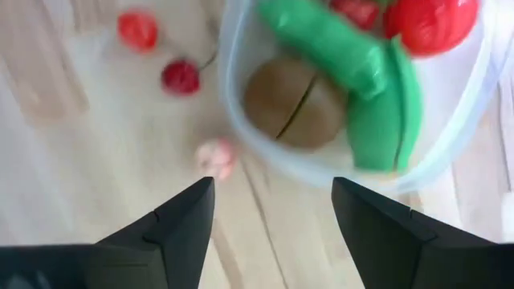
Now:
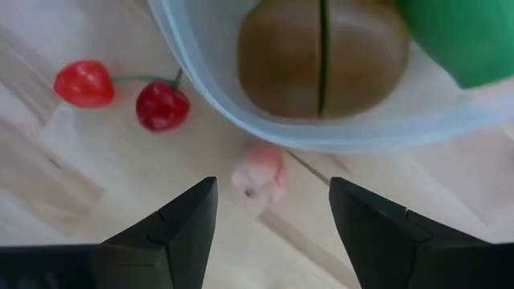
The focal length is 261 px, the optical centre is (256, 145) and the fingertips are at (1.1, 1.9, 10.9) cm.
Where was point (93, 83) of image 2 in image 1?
[143, 33]
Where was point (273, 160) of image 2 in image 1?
[230, 153]
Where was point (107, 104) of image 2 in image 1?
[142, 52]
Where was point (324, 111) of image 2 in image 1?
[281, 136]
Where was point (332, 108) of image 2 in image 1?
[286, 137]
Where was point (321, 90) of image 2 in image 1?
[287, 124]
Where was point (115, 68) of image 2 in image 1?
[160, 31]
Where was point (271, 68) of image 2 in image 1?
[266, 99]
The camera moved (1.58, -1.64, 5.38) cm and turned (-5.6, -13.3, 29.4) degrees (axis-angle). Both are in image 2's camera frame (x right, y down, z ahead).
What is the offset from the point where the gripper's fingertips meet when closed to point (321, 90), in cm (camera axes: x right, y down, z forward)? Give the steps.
In image 1: (287, 124)
Lens distortion: too large to triangulate
Estimated depth: about 9.1 cm
Right of the camera = (x - centre x) * depth / focal length = (321 - 256) * 9.1 / 261 = 2.3 cm
Down from the camera = (y - centre y) * depth / focal length = (90 - 145) * 9.1 / 261 = -1.9 cm
From the fingertips = (right, down, depth) - fingertips = (2.3, -1.9, 9.1) - (1.1, 1.9, 10.9) = (1.2, -3.8, -1.8) cm
If I closed now, would that point be between the fingertips? no
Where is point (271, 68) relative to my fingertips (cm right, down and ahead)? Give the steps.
In image 1: (266, 99)
Lens distortion: small
With the camera's turn undone = (266, 99) rotated by (5.6, 13.3, -29.4) degrees = (294, 57)
Shift in x = 294 - 271 = 23 px
Pixels from centre = 294 - 256 = 38 px
Depth = (focal length * move right - pixels from centre * move ahead) / shift = (261 * 1.58 - 38 * 5.38) / 23 = (412.38 - 204.44) / 23 = 207.94 / 23 = 9.0 cm
Right of the camera = (x - centre x) * depth / focal length = (271 - 256) * 9.0 / 261 = 0.5 cm
Down from the camera = (y - centre y) * depth / focal length = (68 - 145) * 9.0 / 261 = -2.7 cm
From the fingertips = (right, down, depth) - fingertips = (0.5, -2.7, 9.0) - (1.1, 1.9, 10.9) = (-0.6, -4.6, -1.9) cm
If I closed now, would that point be between the fingertips? no
